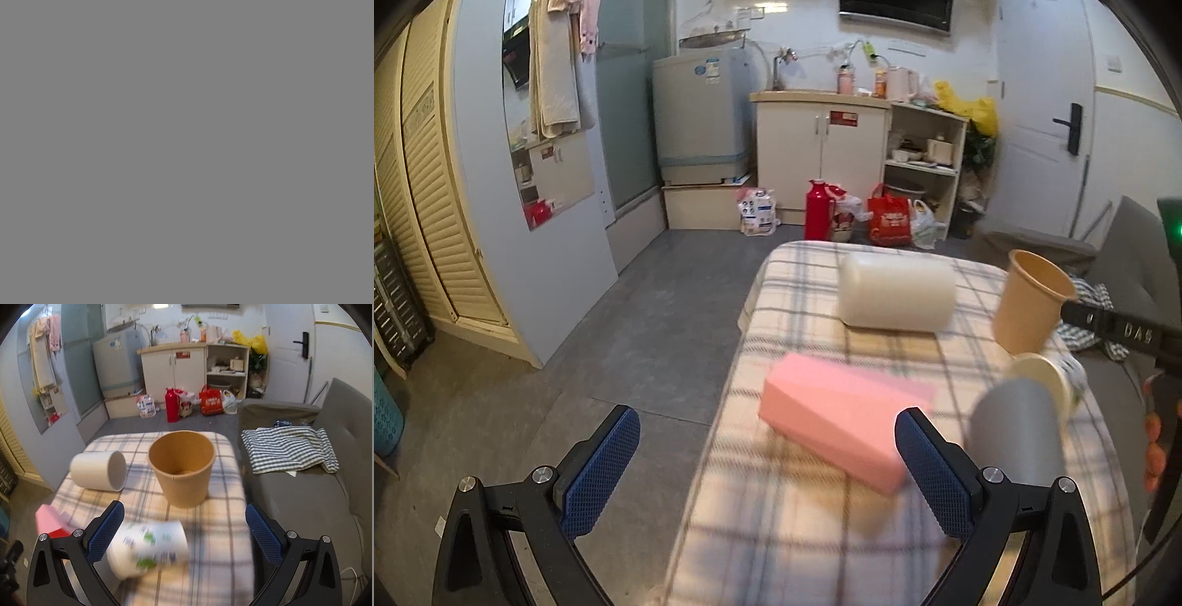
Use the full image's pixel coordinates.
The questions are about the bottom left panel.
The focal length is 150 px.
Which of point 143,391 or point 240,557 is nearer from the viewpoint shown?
point 240,557

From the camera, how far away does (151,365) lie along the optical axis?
4.476ft

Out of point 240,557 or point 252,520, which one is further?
point 240,557

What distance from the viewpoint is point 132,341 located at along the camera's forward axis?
121.5cm

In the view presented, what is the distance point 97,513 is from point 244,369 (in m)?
1.858

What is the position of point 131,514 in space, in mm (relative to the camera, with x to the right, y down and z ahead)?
(-87, 94, 205)

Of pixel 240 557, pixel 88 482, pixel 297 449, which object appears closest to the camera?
pixel 240 557

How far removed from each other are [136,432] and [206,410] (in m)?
0.763

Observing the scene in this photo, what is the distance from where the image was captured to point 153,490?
0.791 ft

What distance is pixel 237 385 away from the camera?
161.4cm

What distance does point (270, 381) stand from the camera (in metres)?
1.388

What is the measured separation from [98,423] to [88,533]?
1.834 m

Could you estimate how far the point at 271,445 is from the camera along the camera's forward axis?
0.584 metres

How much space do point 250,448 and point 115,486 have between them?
55.2cm

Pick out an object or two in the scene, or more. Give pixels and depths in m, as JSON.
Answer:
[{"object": "white cup", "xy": [98, 470], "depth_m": 0.199}, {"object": "counter", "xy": [223, 453], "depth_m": 0.300}, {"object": "brown paper cup", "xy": [183, 467], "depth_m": 0.249}, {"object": "printed paper cup", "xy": [150, 544], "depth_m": 0.120}, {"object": "grey sofa", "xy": [303, 500], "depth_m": 0.386}]

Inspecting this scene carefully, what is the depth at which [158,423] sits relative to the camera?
1496mm

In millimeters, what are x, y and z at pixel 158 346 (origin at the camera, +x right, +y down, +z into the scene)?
(-292, -1171, 1223)

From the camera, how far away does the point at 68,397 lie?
0.978 metres
